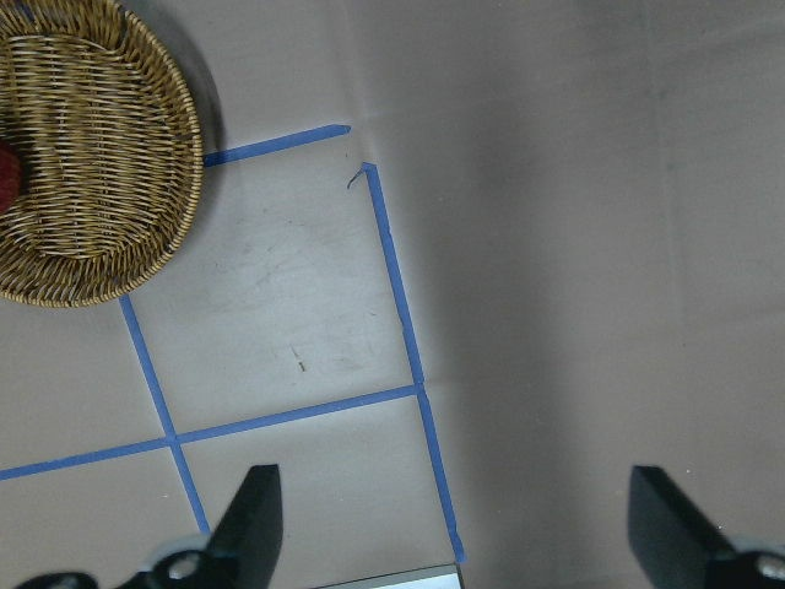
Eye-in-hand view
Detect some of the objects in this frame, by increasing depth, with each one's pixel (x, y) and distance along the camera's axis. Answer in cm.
- red object: [10, 166], 43.5 cm
- brown wicker basket: [102, 123], 45.4 cm

